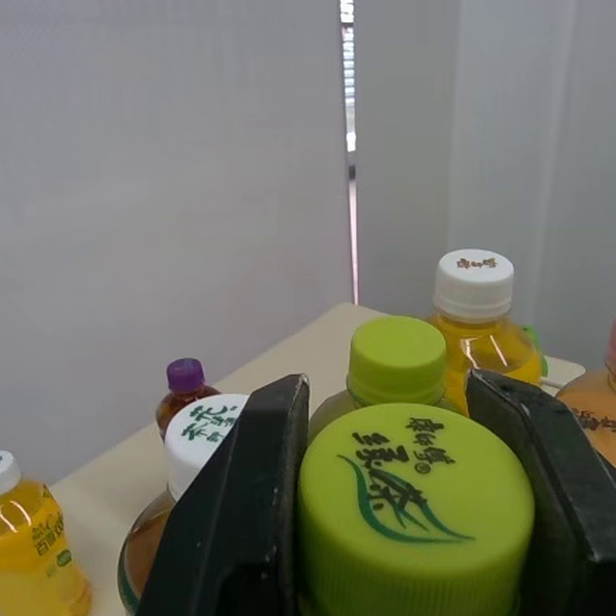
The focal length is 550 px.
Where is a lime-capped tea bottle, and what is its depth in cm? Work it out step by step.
Location: (418, 509)
Opposite edges: (299, 537), (528, 537)
Apparent span = 528 - 299 = 229 px
Actual span ≈ 2.7 cm
Depth = focal length * actual span / apparent span = 550 * 2.7 / 229 = 6.5 cm
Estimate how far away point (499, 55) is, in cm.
82.2
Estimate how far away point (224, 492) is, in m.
0.064
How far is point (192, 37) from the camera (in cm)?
68.8
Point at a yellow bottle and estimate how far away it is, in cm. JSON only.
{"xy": [14, 544], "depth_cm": 35.2}
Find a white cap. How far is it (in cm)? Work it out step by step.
Location: (474, 278)
Opposite edges: (435, 281), (512, 290)
Apparent span = sqrt((512 - 435)^2 + (290 - 281)^2) = 78 px
Actual span ≈ 2.8 cm
Depth = focal length * actual span / apparent span = 550 * 2.8 / 78 = 19.7 cm
